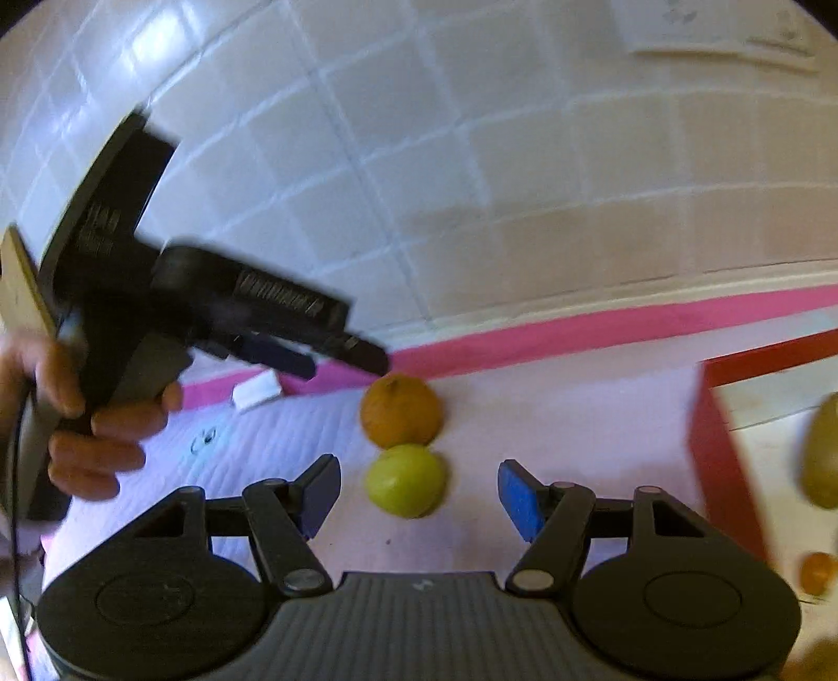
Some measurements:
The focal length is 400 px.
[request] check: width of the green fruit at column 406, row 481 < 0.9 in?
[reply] no
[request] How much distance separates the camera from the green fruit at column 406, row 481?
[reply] about 0.232 m
